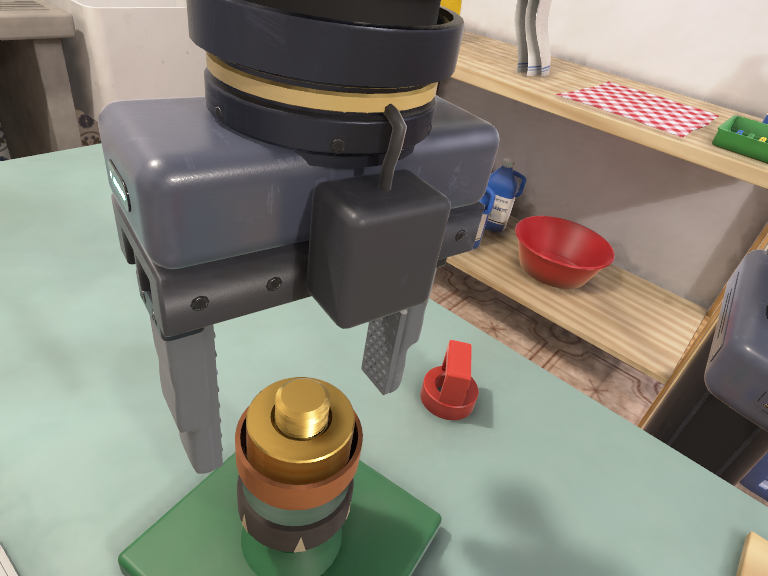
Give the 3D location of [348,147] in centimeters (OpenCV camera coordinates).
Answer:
(-0.9, -3.4, 12.3)

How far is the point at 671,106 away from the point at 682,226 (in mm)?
475

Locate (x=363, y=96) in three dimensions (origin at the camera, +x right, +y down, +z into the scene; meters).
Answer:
(-0.005, -0.044, 0.118)

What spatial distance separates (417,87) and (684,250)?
75.24 inches

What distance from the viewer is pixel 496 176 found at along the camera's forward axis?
185.7 cm

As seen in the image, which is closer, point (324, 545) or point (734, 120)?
point (324, 545)

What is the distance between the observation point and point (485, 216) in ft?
5.748

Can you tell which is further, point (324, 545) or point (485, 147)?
point (324, 545)

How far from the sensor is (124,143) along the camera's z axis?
11.8 centimetres

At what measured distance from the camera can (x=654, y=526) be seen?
1.135 ft

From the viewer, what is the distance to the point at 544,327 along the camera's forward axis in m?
1.937

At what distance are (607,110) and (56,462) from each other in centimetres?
133.5

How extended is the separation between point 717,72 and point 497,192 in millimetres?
732

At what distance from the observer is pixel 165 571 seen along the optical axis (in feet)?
0.863

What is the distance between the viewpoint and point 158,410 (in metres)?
0.362

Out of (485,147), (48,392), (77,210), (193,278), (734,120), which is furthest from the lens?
(734,120)

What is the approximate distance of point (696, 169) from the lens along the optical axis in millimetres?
1632

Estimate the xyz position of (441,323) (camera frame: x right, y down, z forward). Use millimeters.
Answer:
(55, 34, 488)

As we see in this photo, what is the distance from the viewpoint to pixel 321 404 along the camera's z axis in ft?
0.715

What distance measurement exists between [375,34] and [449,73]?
29 millimetres

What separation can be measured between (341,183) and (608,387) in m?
1.802

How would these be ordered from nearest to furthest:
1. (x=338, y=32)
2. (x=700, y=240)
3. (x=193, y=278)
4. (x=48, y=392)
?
(x=338, y=32) → (x=193, y=278) → (x=48, y=392) → (x=700, y=240)

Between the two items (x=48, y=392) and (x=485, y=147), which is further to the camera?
(x=48, y=392)
